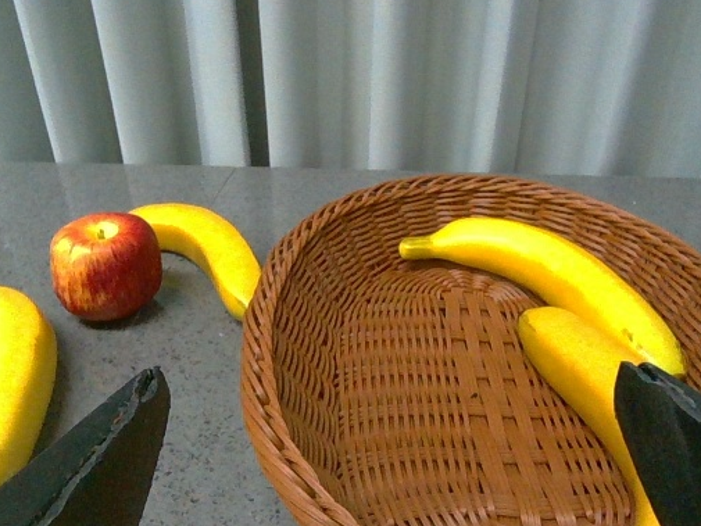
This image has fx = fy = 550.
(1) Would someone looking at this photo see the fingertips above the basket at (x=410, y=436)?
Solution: Yes.
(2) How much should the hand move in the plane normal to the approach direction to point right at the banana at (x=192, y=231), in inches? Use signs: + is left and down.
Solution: [4.5, 4.9]
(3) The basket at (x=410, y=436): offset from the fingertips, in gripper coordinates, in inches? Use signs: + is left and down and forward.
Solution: [-1.3, 5.9, 4.7]
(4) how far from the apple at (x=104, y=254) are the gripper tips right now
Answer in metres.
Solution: 0.294
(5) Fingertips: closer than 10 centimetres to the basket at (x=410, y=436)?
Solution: No.
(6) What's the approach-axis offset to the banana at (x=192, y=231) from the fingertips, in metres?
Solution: 0.299
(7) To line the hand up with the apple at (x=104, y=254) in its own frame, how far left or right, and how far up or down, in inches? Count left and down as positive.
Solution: [6.0, 4.2]
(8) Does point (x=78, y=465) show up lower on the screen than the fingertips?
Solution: Yes.
